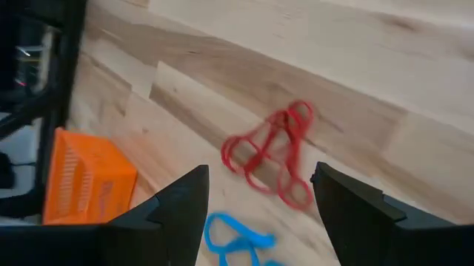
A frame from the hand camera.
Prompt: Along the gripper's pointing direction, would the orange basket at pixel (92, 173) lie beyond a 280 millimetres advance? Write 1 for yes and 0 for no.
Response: 0

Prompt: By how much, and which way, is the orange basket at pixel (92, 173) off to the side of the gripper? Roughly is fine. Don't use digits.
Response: Left: one hundred sixty-one millimetres.

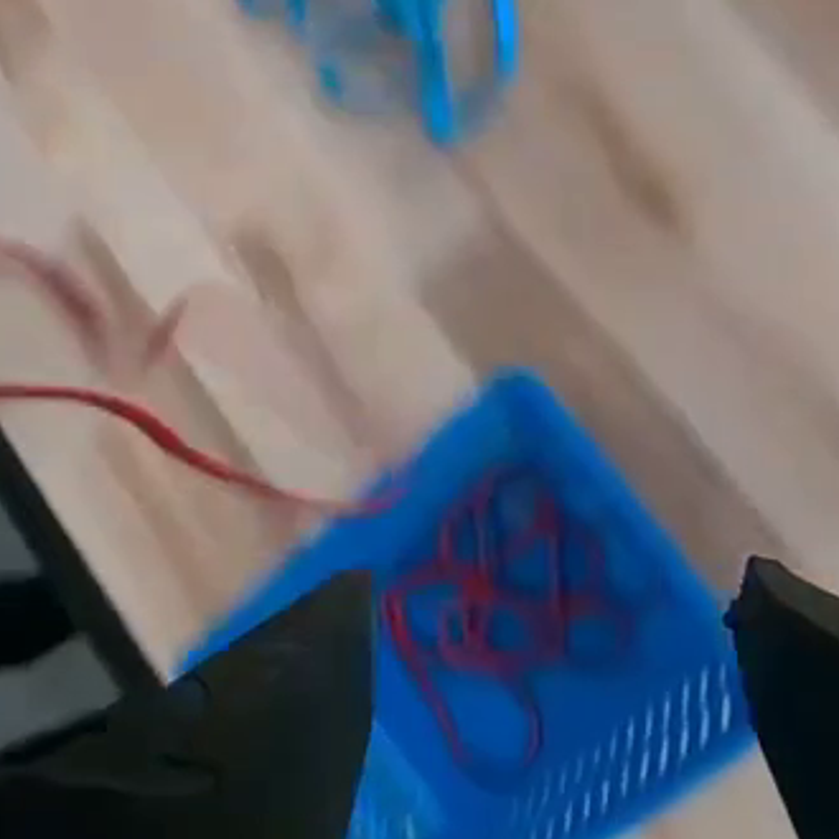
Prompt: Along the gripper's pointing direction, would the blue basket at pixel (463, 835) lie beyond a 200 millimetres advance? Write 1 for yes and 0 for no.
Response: 0

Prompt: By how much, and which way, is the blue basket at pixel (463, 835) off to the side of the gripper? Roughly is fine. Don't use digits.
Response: Left: twenty millimetres.

